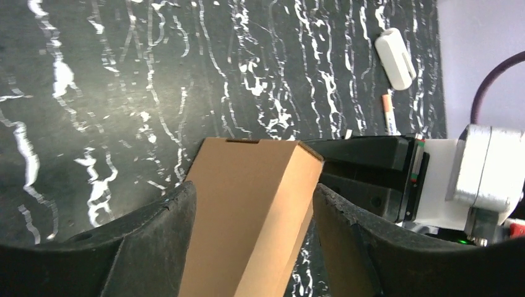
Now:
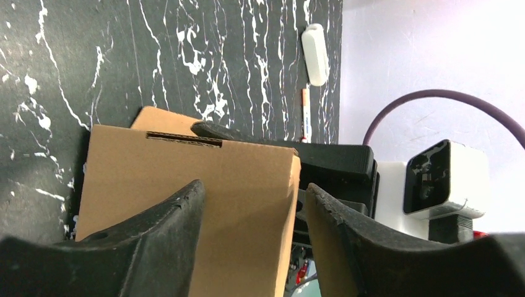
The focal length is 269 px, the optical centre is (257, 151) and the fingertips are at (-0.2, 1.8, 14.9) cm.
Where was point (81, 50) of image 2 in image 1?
[172, 91]
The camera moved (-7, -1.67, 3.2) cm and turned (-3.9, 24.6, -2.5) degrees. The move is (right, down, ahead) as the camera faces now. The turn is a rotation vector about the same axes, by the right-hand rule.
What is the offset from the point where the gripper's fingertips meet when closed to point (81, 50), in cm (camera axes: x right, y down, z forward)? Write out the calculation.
In image 1: (172, 91)
Lens distortion: small
Corrected for the turn = (172, 91) rotated by (3.9, -24.6, 2.5) degrees = (14, 43)
Shift in x = 14 - 81 = -67 px
Pixels from centre = 14 - 257 = -243 px
Depth = (focal length · move right - pixels from centre · move ahead) / shift = (269 · (-7) - (-243) · 3.2) / (-67) = (-1883 - (-777.6)) / (-67) = -1105.4 / (-67) = 16.5 cm
Right of the camera ≈ -11.0 cm
Down from the camera ≈ -6.2 cm
Offset = (right, down, depth) - fingertips = (-11.0, -6.2, 16.5) - (-0.2, 1.8, 14.9) = (-10.8, -8.0, 1.6) cm
Between the fingers? no
